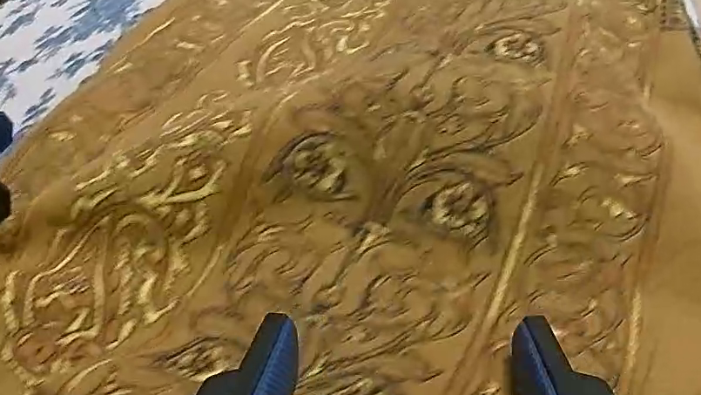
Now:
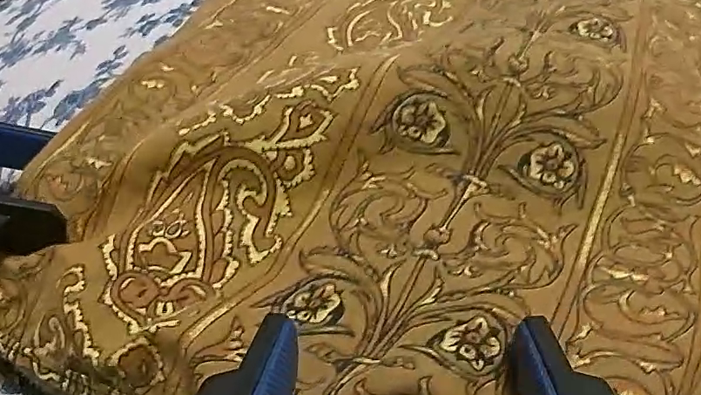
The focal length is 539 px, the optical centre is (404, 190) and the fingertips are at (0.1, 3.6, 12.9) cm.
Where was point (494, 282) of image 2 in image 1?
[387, 344]
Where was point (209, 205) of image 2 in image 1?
[107, 261]
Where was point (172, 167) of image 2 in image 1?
[72, 223]
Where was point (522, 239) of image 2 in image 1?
[424, 292]
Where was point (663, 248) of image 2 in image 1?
[587, 295]
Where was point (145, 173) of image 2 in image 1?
[48, 228]
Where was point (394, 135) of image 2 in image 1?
[288, 183]
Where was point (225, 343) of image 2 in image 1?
[101, 391]
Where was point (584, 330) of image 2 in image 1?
[491, 388]
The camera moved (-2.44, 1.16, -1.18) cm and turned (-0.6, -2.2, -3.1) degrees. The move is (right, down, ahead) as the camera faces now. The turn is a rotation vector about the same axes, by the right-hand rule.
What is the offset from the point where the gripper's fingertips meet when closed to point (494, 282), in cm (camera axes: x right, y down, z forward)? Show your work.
In image 1: (387, 344)
Lens distortion: small
With the camera's turn undone = (387, 344) rotated by (0.6, 2.2, 3.1) degrees = (400, 337)
Disparity in x = 400 − 494 = -94 px
Pixels from centre = 400 − 404 = -4 px
Depth = (focal length × move right − pixels from centre × move ahead) ÷ disparity = (539 × (-2.44) − (-4) × (-1.18)) ÷ (-94) = (-1315.16 − 4.72) ÷ (-94) = -1319.88 ÷ (-94) = 14.0 cm
Right of the camera = (x − centre x) × depth ÷ focal length = (494 − 404) × 14.0 ÷ 539 = 2.3 cm
Down from the camera = (y − centre y) × depth ÷ focal length = (282 − 190) × 14.0 ÷ 539 = 2.4 cm
Offset = (right, down, depth) − fingertips = (2.3, 2.4, 14.0) − (0.1, 3.6, 12.9) = (2.2, -1.2, 1.1) cm
Between the fingers? maybe
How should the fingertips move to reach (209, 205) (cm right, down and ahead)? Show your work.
In image 1: (107, 261)
Lens distortion: too large to triangulate
Depth ≈ 15.6 cm
Right of the camera ≈ -5.9 cm
Down from the camera ≈ 0.5 cm
Offset = (right, down, depth) − fingertips = (-5.9, 0.5, 15.6) − (0.1, 3.6, 12.9) = (-6.0, -3.1, 2.7) cm
Between the fingers? no
